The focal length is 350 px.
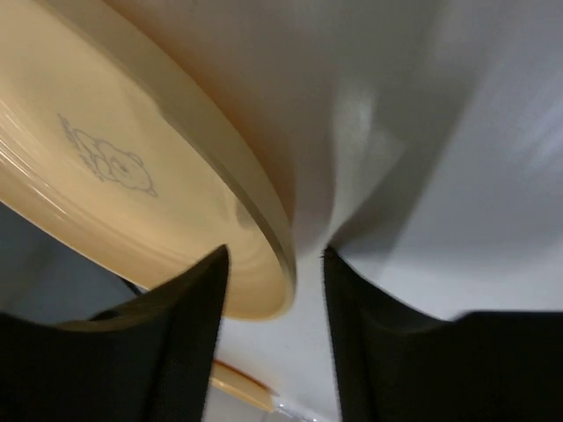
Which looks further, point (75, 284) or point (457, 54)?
point (75, 284)

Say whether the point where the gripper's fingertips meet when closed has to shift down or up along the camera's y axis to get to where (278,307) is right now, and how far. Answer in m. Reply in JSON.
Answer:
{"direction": "down", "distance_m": 0.022}

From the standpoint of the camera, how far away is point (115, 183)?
170 millimetres

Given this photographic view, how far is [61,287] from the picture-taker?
0.985ft

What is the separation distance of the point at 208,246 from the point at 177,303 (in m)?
0.097

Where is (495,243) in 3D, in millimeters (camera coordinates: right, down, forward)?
(58, 10, 96)

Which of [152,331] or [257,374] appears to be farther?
[257,374]

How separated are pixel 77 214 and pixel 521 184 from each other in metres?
0.222

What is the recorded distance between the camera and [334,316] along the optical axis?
10.6cm

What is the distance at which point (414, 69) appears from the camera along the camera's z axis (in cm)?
6.8

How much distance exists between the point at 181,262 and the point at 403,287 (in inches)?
5.05

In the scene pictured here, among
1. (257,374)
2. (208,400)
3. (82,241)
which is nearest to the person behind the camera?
(82,241)

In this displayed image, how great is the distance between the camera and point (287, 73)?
82mm

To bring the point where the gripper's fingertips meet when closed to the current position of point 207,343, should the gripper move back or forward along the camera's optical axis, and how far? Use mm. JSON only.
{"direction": "back", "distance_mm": 42}

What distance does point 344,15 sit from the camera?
0.216 feet

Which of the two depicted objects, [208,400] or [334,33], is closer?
[334,33]

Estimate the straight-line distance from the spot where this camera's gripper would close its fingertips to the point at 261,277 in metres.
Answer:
0.017

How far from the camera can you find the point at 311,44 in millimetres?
74

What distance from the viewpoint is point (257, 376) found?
530 mm

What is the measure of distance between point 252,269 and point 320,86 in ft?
0.340

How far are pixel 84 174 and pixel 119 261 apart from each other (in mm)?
62

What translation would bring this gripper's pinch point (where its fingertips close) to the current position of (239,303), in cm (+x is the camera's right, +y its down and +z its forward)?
(-1.9, 2.9, 2.6)

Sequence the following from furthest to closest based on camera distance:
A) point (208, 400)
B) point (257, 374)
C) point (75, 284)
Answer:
point (208, 400) → point (257, 374) → point (75, 284)

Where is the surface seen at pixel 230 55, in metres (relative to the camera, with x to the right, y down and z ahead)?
(-0.015, -0.038, 0.085)

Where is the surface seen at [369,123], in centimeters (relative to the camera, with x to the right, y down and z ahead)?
(1.9, -2.1, 8.3)

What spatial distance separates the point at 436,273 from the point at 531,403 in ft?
0.312

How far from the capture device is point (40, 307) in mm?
285
